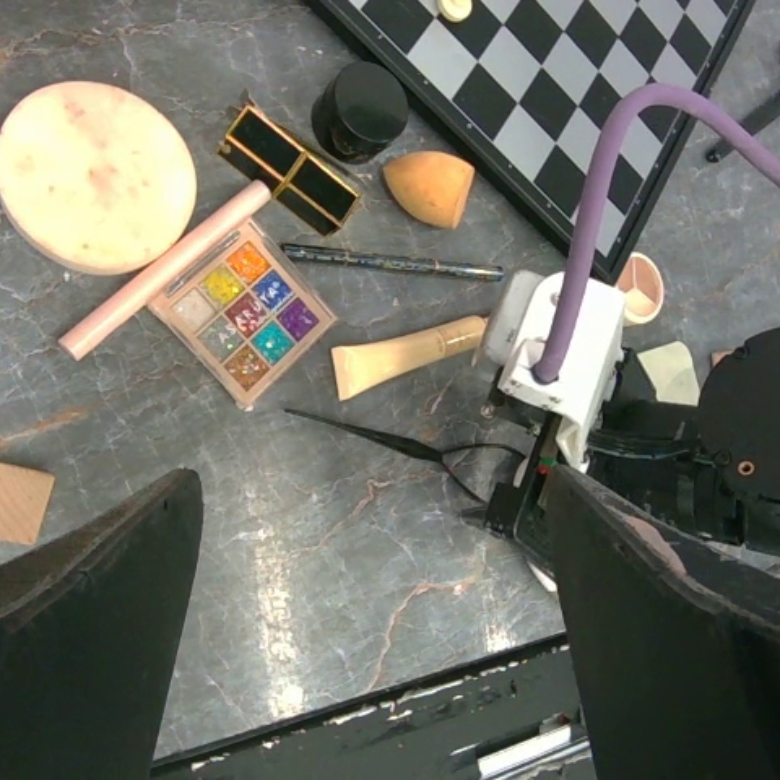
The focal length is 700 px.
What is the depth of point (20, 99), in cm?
32.4
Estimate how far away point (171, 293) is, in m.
0.342
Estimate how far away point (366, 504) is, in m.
0.386
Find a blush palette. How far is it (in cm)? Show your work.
Location: (241, 309)
Edge pixels: (198, 262), (292, 363)
Apparent size = sqrt((292 - 198)**2 + (363 - 262)**2) = 138 px
Actual size ~ 6.9 cm
Depth = focal length * actual size / apparent size = 700 * 6.9 / 138 = 35.0 cm
